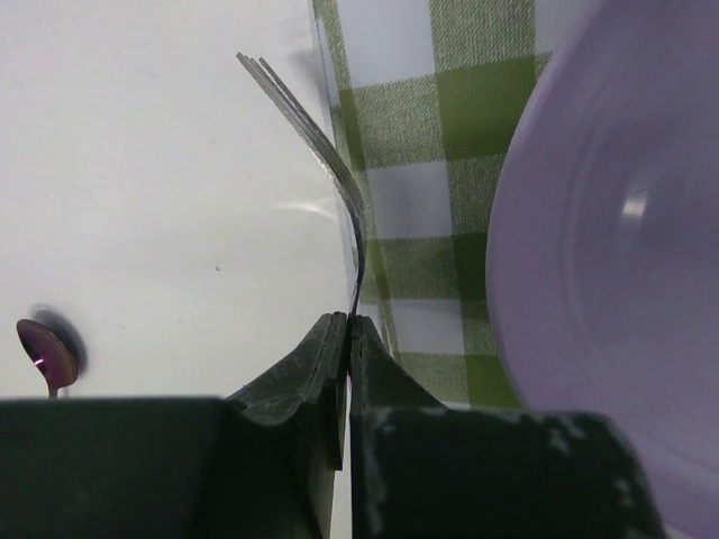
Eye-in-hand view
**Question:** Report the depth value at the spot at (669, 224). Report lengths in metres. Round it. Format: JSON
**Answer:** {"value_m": 0.11}

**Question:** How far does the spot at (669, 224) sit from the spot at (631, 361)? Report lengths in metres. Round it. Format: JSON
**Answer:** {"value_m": 0.05}

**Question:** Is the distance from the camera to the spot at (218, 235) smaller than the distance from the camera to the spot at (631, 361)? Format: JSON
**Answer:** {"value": false}

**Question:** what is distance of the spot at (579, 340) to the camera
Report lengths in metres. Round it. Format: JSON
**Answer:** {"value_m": 0.14}

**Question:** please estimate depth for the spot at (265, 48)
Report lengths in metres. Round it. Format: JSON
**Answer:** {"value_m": 0.13}

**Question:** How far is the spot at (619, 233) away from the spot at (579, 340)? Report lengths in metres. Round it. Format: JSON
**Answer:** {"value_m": 0.04}

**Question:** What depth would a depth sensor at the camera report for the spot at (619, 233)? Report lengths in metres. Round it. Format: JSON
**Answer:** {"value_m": 0.12}

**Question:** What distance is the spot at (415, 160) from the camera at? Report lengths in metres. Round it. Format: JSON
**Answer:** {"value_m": 0.13}

